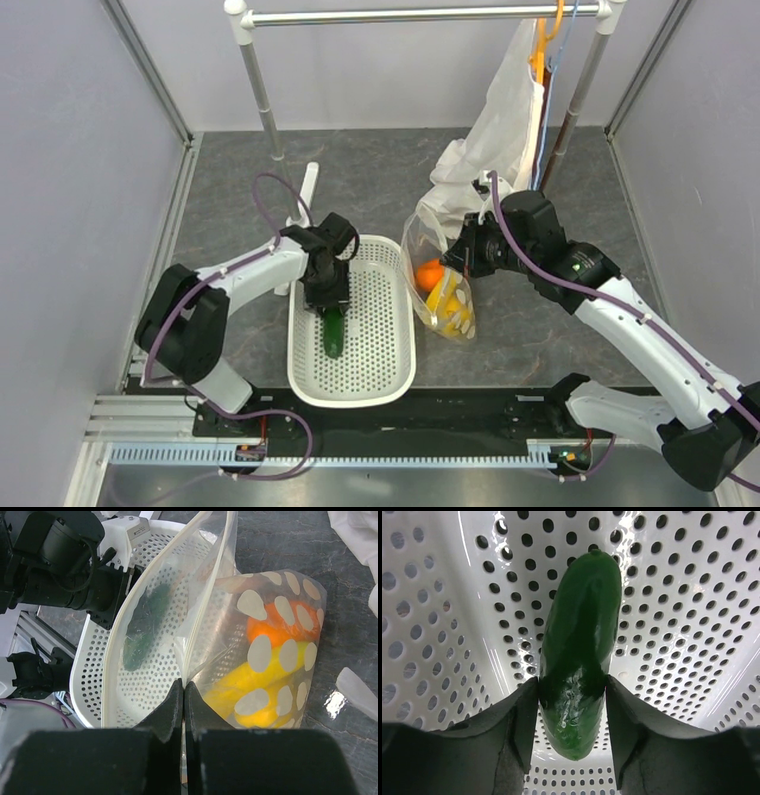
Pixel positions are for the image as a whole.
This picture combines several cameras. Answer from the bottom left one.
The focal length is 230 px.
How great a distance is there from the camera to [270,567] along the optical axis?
344 millimetres

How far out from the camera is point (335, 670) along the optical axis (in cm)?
30.1

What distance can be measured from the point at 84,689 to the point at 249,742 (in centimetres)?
46.2

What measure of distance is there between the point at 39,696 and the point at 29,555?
0.347 metres

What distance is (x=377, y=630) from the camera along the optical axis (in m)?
0.280

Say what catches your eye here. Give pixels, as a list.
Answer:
- zipper strip [206,599]
- bag [284,659]

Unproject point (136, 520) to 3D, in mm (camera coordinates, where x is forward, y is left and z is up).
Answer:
(305, 69, 177)

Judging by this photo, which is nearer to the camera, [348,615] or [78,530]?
[78,530]

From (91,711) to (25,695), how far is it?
13.4 centimetres

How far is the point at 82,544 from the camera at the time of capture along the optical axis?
212mm

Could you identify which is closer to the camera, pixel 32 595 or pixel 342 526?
pixel 32 595

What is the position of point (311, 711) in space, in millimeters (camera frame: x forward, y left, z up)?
(312, -170, -78)

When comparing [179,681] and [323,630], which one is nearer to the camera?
[179,681]

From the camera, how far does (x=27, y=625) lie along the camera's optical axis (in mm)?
669

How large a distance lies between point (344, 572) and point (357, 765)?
247mm

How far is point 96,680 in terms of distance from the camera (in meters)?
0.465

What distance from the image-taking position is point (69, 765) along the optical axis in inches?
1.22

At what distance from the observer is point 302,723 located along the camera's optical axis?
0.317 metres
